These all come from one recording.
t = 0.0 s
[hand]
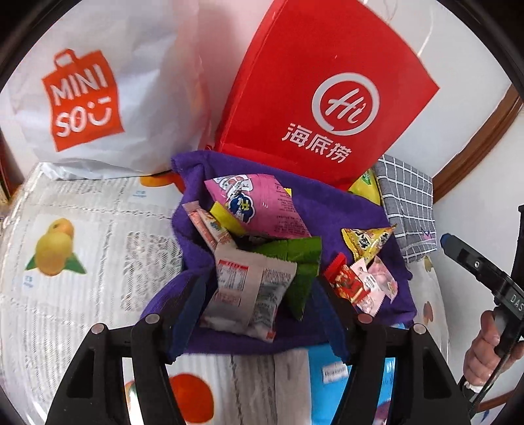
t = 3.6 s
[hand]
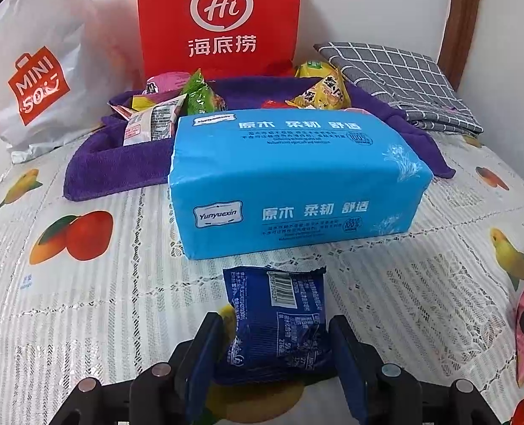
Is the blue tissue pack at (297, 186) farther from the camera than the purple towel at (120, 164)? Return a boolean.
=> False
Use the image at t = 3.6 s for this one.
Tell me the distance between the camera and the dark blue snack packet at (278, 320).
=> 102 millimetres
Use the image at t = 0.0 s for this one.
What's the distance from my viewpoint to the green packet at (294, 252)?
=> 167 millimetres
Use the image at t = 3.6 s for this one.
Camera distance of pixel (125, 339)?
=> 109 millimetres
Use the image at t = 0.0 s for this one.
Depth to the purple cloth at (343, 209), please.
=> 305 millimetres
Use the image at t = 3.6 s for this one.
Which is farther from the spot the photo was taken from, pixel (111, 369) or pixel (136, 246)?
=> Pixel (136, 246)
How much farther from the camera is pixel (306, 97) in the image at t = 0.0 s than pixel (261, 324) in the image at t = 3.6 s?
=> 73 millimetres
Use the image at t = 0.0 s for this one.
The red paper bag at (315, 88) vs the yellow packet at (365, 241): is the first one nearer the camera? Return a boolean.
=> True
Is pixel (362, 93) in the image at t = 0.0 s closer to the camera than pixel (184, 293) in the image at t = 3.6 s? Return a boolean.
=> False
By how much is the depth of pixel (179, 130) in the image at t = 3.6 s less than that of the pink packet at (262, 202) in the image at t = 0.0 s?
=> 23 millimetres
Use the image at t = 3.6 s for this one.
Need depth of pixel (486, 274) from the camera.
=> 141 millimetres
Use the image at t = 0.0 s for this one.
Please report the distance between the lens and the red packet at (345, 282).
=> 206 millimetres
